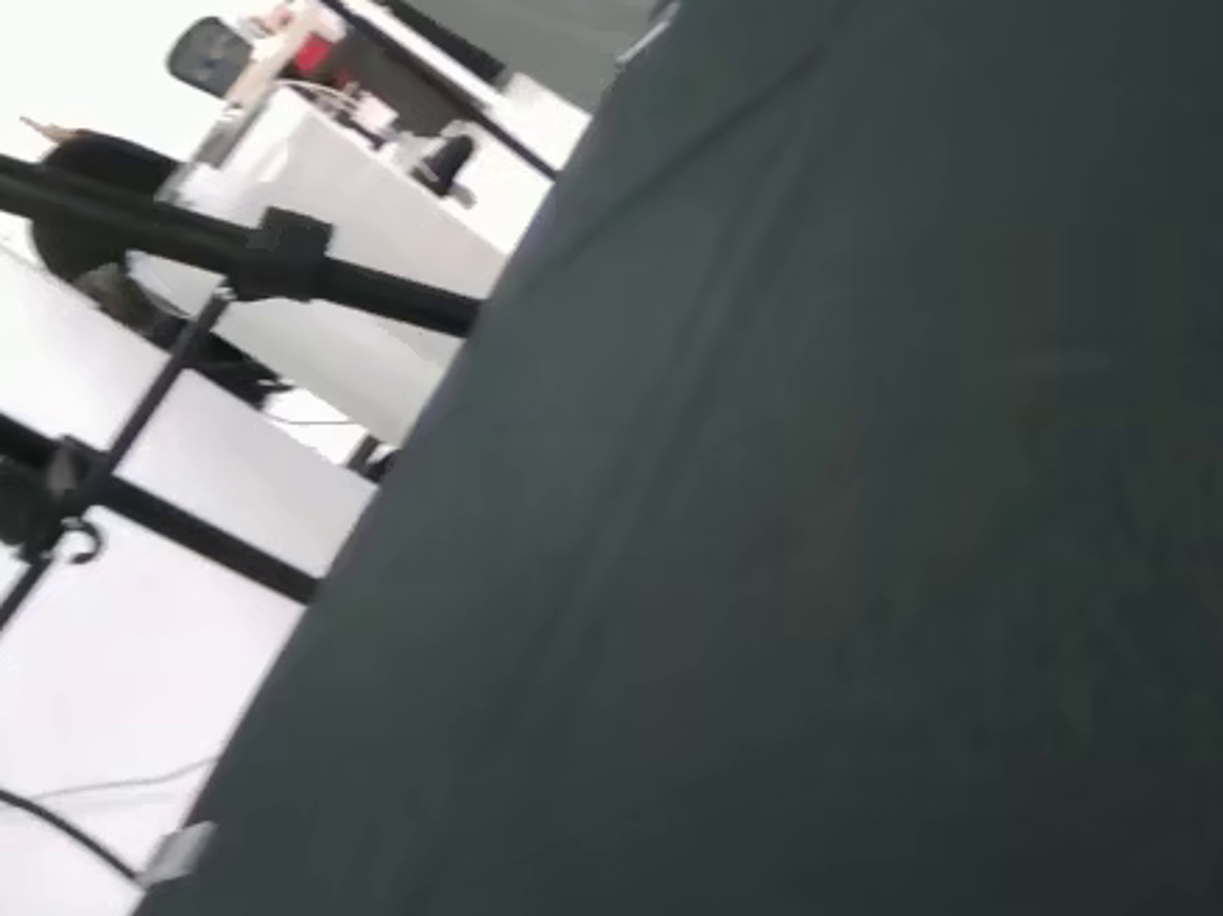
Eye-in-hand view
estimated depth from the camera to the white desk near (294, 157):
259.7 cm.
